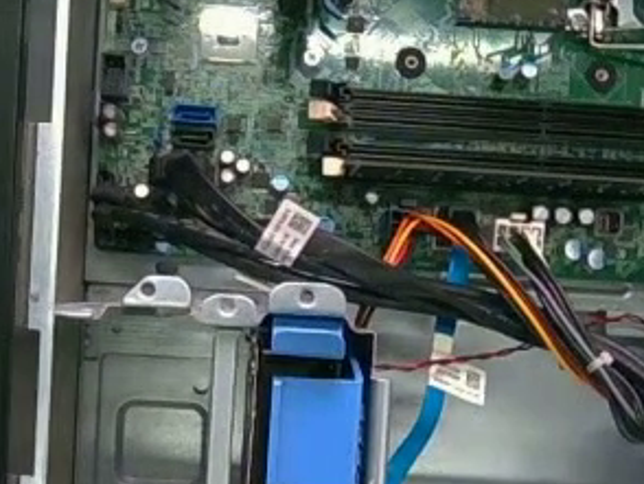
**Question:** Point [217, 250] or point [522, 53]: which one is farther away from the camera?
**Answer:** point [522, 53]

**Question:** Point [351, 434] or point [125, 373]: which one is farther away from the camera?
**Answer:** point [125, 373]

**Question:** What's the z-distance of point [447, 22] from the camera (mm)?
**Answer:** 356 mm

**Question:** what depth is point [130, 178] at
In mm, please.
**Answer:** 338 mm

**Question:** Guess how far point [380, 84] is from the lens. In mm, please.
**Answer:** 352 mm

